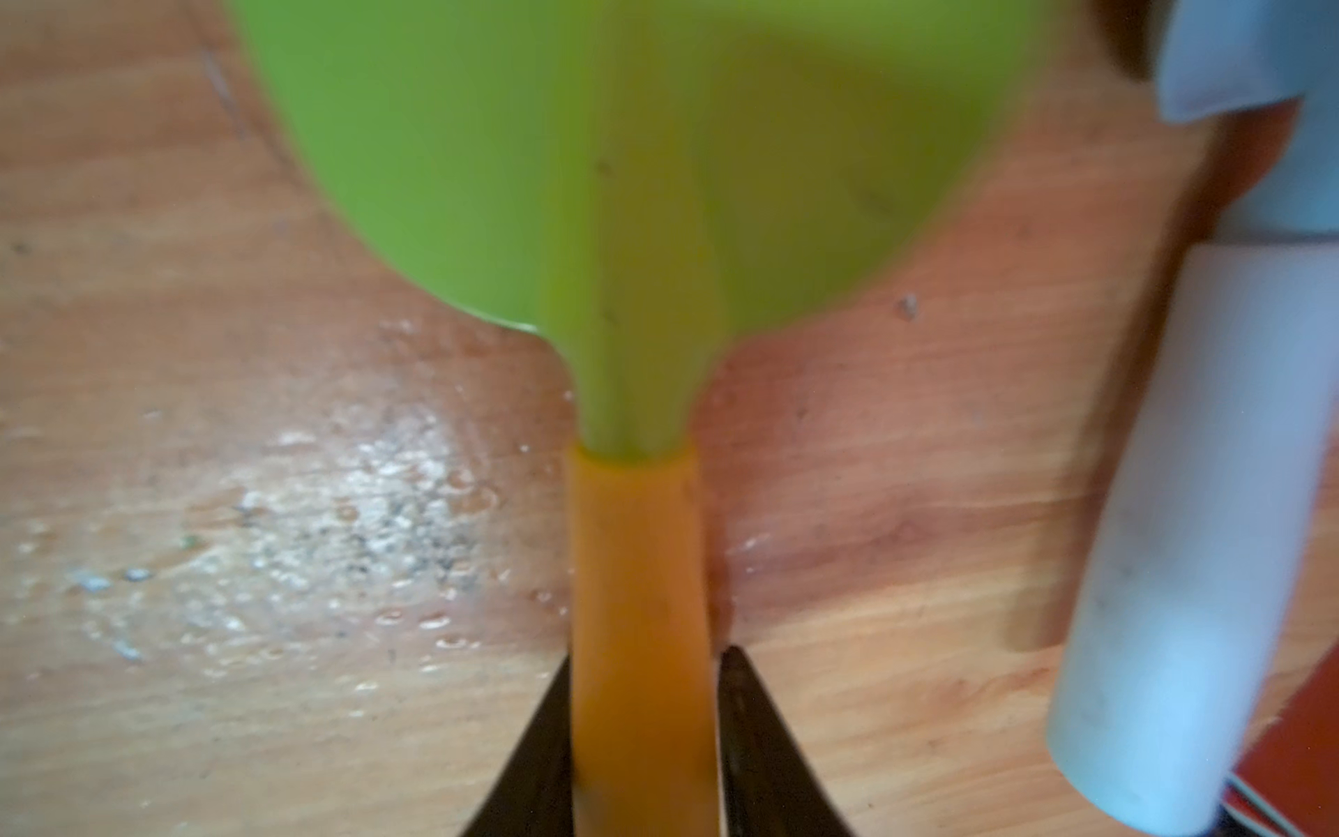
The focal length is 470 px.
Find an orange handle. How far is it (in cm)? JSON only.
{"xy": [644, 667], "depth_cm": 6.4}
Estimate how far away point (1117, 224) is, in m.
0.068
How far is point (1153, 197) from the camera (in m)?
0.067
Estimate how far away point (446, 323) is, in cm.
6.1
